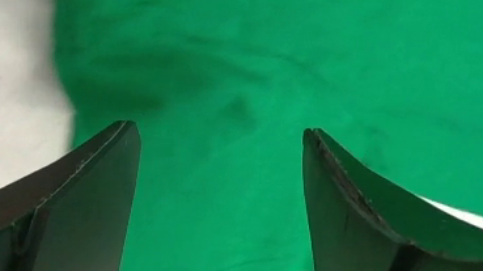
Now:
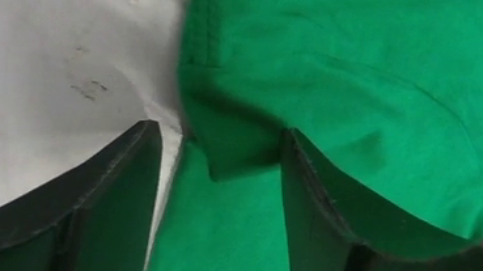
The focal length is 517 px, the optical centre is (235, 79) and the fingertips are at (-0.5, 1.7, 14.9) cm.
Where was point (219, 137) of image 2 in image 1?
[98, 111]
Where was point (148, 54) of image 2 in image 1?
[26, 47]
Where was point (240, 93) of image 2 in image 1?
[107, 72]
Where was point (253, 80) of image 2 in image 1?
[116, 60]
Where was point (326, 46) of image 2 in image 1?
[182, 27]
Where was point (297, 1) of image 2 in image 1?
out of view
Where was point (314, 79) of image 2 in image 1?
[175, 56]
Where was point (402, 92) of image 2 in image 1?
[264, 60]
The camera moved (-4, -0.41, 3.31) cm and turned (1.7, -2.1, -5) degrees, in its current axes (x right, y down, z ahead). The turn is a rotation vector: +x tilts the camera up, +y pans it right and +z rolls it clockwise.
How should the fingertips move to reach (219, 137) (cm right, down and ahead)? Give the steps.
In image 1: (98, 111)
Lens distortion: small
With the camera's turn undone = (98, 111) rotated by (-1.7, 2.1, 5) degrees = (115, 115)
Shift in x = 115 - 219 = -104 px
Pixels from centre = 115 - 235 = -120 px
Depth = (focal length · move right - pixels from centre · move ahead) / shift = (517 · (-4) - (-120) · 3.31) / (-104) = (-2068 - (-397.2)) / (-104) = -1670.8 / (-104) = 16.1 cm
Right of the camera = (x - centre x) · depth / focal length = (219 - 235) · 16.1 / 517 = -0.5 cm
Down from the camera = (y - centre y) · depth / focal length = (137 - 79) · 16.1 / 517 = 1.8 cm
From the fingertips = (right, down, depth) - fingertips = (-0.5, 1.8, 16.1) - (-0.5, 1.7, 14.9) = (0.0, 0.1, 1.2) cm
Between the fingers? maybe
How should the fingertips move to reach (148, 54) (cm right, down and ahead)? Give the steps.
In image 1: (26, 47)
Lens distortion: small
With the camera's turn undone = (26, 47) rotated by (-1.7, 2.1, 5) degrees = (51, 46)
Shift in x = 51 - 148 = -97 px
Pixels from centre = 51 - 235 = -184 px
Depth = (focal length · move right - pixels from centre · move ahead) / shift = (517 · (-4) - (-184) · 3.31) / (-97) = (-2068 - (-609.04)) / (-97) = -1458.96 / (-97) = 15.0 cm
Right of the camera = (x - centre x) · depth / focal length = (148 - 235) · 15.0 / 517 = -2.5 cm
Down from the camera = (y - centre y) · depth / focal length = (54 - 79) · 15.0 / 517 = -0.7 cm
From the fingertips = (right, down, depth) - fingertips = (-2.5, -0.7, 15.0) - (-0.5, 1.7, 14.9) = (-2.0, -2.4, 0.1) cm
Between the fingers? no
